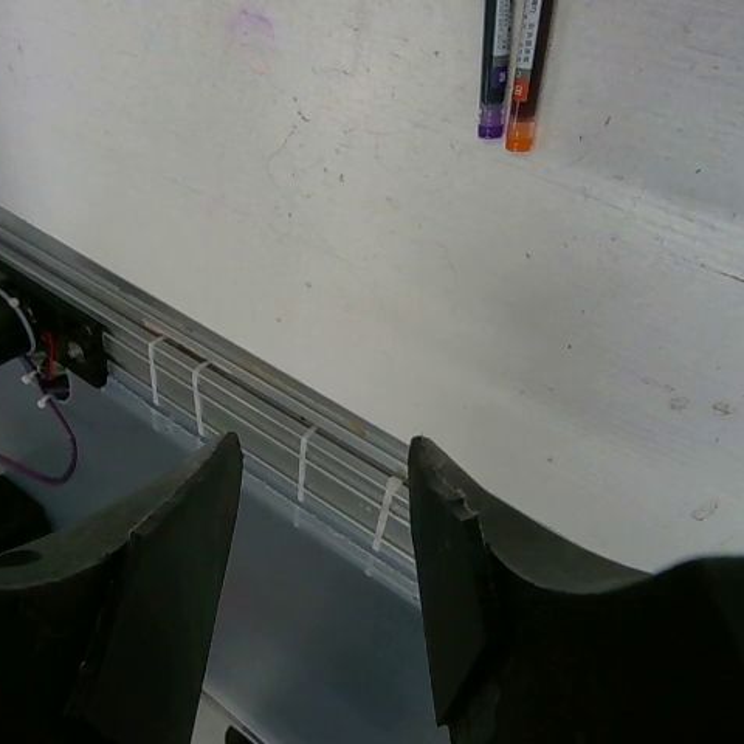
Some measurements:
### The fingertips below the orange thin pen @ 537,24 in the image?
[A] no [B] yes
[B] yes

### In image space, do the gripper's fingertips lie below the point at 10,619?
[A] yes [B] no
[B] no

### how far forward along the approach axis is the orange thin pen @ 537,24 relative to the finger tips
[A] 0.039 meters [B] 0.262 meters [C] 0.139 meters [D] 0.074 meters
[C] 0.139 meters

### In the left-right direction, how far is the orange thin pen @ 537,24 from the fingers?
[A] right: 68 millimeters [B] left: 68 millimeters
[A] right: 68 millimeters

